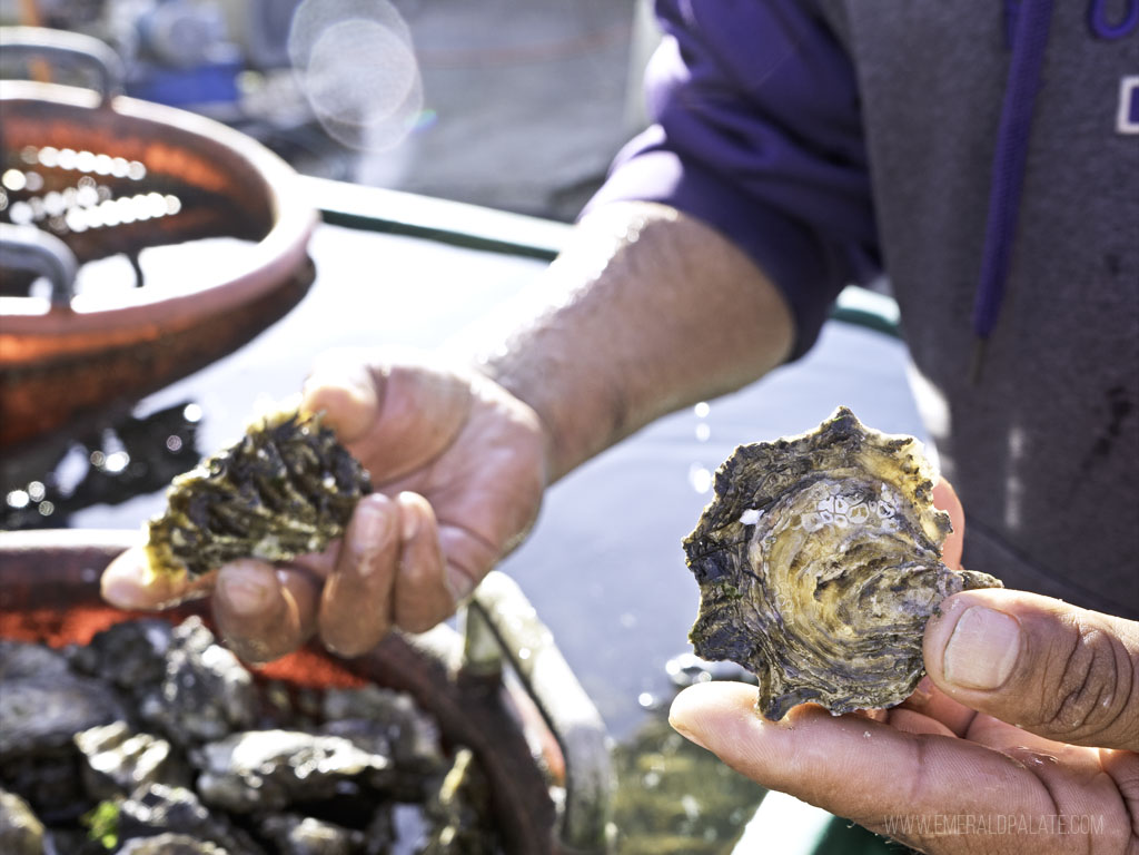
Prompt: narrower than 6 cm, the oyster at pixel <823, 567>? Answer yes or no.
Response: No.

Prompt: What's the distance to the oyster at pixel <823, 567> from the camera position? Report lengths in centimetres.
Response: Approx. 42.6 cm.

